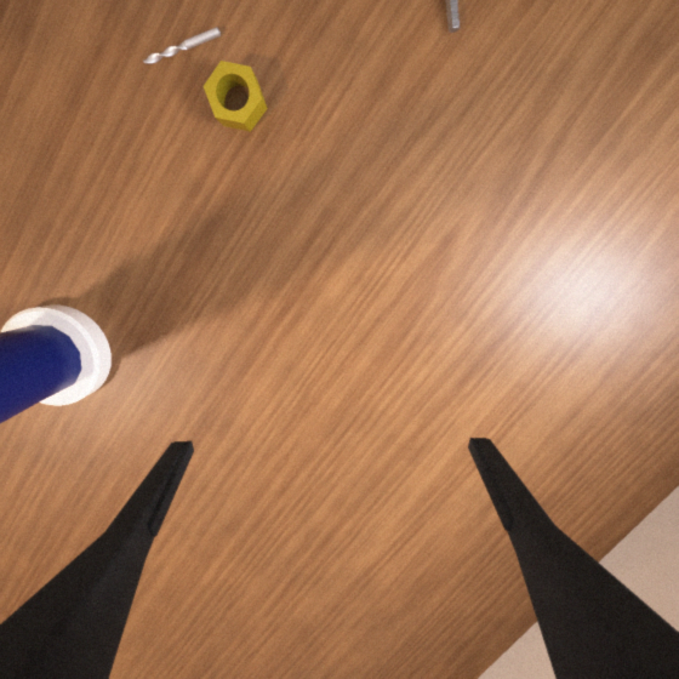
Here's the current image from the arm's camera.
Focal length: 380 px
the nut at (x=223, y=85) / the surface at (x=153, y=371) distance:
0.25 m
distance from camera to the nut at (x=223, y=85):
0.29 m
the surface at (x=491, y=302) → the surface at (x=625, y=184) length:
0.14 m
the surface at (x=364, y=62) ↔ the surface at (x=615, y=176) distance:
0.22 m
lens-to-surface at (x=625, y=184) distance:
0.31 m
